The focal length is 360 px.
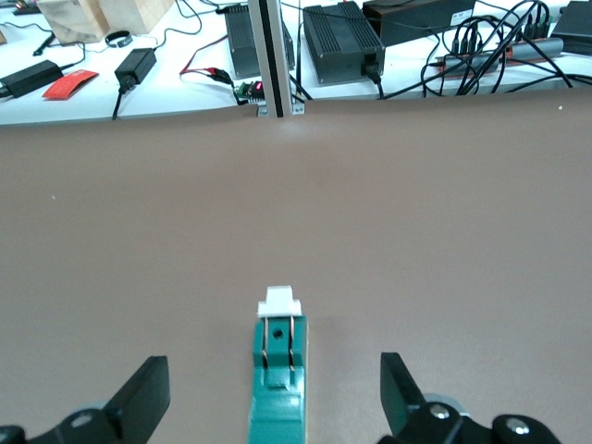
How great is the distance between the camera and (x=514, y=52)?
2.040ft

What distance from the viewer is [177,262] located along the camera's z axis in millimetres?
414

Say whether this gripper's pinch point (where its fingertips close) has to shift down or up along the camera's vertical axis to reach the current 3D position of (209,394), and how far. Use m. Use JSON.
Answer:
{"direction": "down", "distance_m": 0.087}

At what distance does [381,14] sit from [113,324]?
2.260ft

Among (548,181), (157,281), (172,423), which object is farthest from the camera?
(548,181)

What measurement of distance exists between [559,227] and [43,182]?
69.1 cm

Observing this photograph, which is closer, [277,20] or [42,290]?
[42,290]

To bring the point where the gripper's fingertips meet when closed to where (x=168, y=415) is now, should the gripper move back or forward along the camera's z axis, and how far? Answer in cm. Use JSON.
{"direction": "forward", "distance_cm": 14.2}

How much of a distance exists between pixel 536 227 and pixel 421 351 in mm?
205

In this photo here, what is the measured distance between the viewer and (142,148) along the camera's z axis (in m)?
0.566

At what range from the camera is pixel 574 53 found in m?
0.635

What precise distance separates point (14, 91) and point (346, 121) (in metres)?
0.683

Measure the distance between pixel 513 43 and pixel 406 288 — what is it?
53.1cm

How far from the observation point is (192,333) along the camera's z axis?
35.4cm

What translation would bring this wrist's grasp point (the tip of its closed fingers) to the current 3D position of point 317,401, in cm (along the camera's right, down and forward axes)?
(2.6, 8.7, 13.8)

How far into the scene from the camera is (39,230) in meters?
0.469

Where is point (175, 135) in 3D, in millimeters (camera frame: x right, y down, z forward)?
(-200, -147, 580)

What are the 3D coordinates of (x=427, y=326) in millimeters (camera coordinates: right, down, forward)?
(121, 95, 336)

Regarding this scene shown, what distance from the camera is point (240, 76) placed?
67.5 cm

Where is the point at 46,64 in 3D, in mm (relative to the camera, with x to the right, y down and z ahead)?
(-547, -351, 772)

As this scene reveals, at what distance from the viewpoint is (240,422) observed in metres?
0.298

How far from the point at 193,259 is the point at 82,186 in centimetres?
24.2

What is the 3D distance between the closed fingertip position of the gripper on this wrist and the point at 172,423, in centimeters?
19.9

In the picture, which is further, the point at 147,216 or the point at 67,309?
the point at 147,216

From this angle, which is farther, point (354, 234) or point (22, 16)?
point (22, 16)

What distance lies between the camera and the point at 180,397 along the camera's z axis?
0.316 metres

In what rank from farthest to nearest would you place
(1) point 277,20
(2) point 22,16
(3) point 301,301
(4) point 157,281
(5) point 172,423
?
(2) point 22,16
(1) point 277,20
(4) point 157,281
(3) point 301,301
(5) point 172,423
